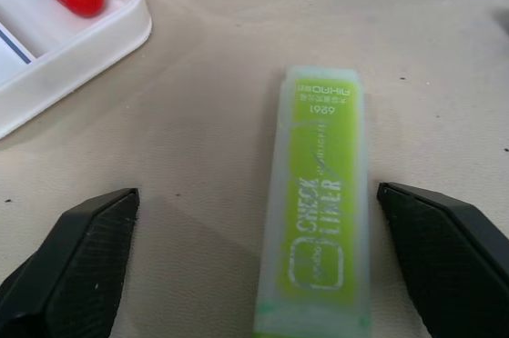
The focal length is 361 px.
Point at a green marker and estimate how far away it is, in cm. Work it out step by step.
Position in the image: (321, 231)
Edges: (265, 226), (367, 226)
Span in the image = 367 - 265 = 102 px
True span: about 2.4 cm
Depth = focal length * true span / span in the image = 361 * 2.4 / 102 = 8.5 cm
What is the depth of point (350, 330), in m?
0.07
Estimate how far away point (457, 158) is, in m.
0.11
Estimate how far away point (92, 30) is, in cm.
11.3
